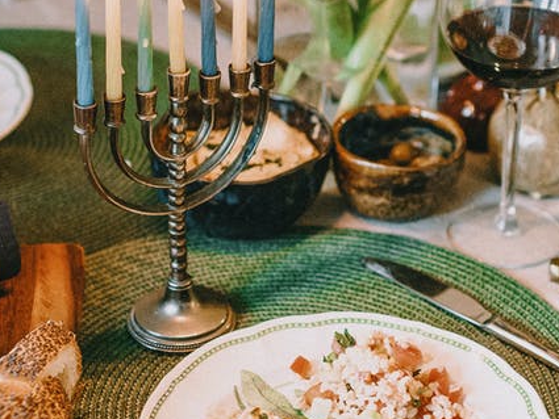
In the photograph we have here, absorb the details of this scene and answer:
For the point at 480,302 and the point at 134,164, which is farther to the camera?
the point at 134,164

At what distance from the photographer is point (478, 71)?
1.15 m

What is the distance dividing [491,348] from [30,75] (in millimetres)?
758

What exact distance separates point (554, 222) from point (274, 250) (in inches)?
11.8

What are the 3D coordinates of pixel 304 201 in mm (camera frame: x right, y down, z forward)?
(26, -8, 1238)

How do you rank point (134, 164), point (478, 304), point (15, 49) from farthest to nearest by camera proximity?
point (15, 49)
point (134, 164)
point (478, 304)

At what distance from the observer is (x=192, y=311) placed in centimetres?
112

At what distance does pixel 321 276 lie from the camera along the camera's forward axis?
119cm

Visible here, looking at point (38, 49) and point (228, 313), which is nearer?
point (228, 313)

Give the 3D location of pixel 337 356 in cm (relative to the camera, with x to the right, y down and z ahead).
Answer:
(5, 12, 101)

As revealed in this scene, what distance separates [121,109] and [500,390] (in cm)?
38

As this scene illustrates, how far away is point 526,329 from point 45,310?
44cm

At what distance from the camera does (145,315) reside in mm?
1116

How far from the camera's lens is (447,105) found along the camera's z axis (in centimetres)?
140

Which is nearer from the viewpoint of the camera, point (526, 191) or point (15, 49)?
point (526, 191)

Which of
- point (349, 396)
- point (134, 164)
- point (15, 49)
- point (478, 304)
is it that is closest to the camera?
point (349, 396)

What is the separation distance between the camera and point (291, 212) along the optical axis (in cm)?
123

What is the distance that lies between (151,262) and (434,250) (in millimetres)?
284

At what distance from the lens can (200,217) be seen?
124 cm

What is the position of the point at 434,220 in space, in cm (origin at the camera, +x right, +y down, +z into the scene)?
(17, 1, 128)

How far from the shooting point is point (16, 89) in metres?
1.47

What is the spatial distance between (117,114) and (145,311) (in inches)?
9.5

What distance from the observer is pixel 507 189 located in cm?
123
